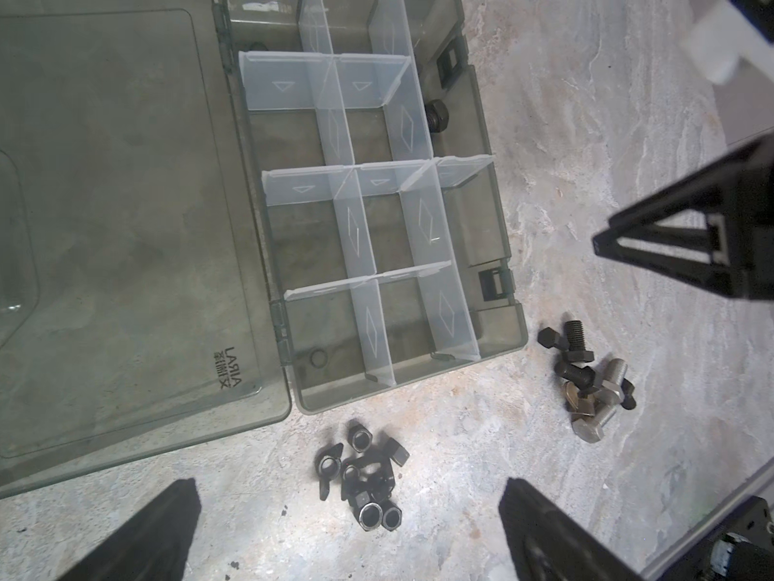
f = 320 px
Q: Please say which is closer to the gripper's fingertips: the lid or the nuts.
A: nuts
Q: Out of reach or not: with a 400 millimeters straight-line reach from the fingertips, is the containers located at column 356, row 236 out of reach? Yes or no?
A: no
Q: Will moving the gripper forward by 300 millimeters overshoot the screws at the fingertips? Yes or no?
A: yes
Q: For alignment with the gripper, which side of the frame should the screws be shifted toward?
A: left
